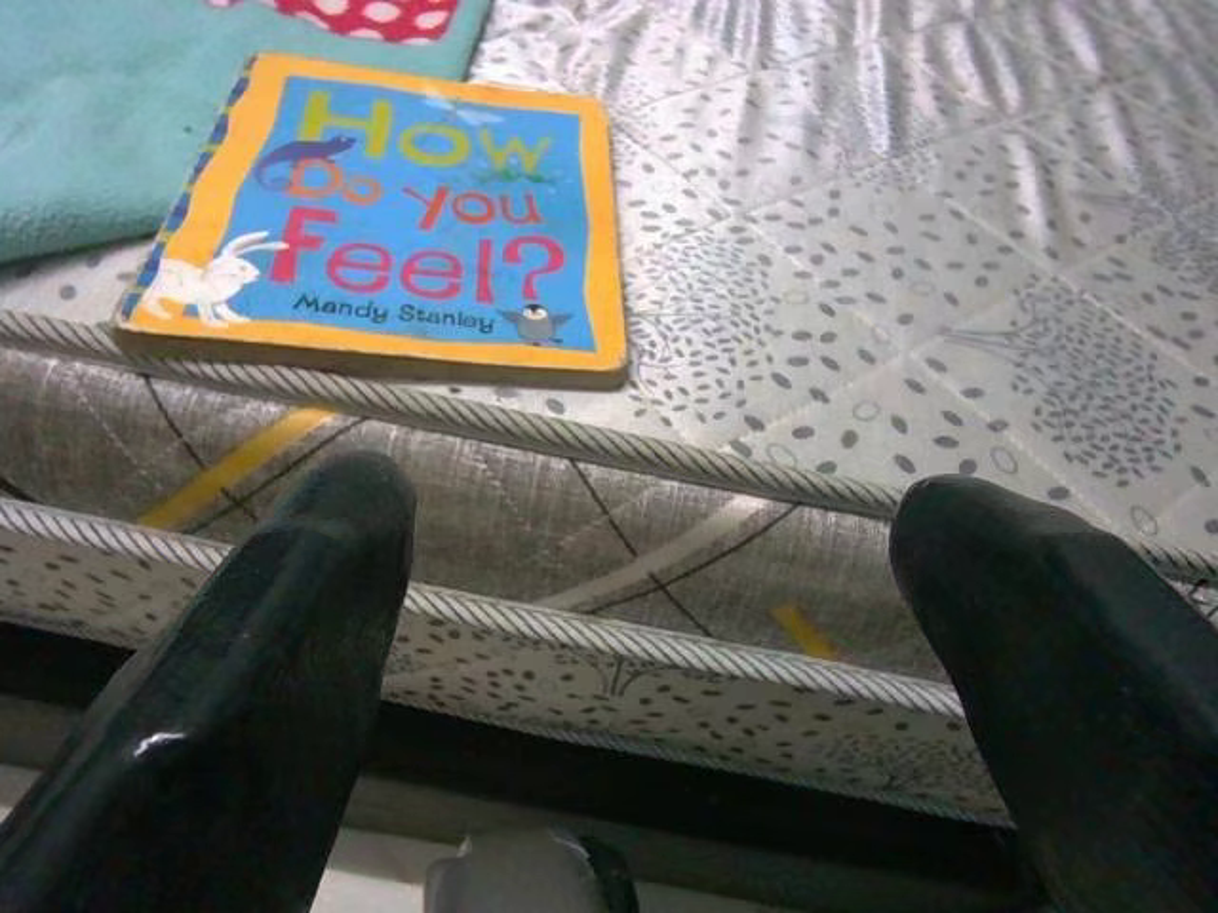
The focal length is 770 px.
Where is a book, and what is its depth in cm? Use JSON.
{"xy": [366, 210], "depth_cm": 31.2}
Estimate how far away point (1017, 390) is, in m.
0.298
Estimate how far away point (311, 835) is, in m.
0.070
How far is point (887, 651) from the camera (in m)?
0.278
